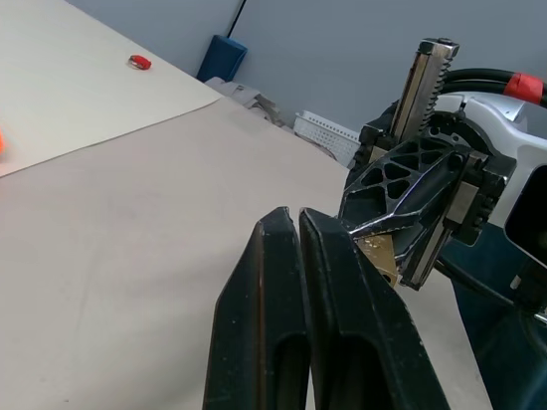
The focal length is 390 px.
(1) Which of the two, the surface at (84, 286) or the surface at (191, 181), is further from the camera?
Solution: the surface at (191, 181)
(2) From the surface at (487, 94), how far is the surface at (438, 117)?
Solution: 26mm
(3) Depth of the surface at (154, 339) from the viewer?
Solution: 208mm
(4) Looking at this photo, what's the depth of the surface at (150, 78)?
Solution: 569mm
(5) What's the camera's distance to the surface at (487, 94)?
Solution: 183mm
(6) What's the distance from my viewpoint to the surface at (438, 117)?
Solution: 183mm
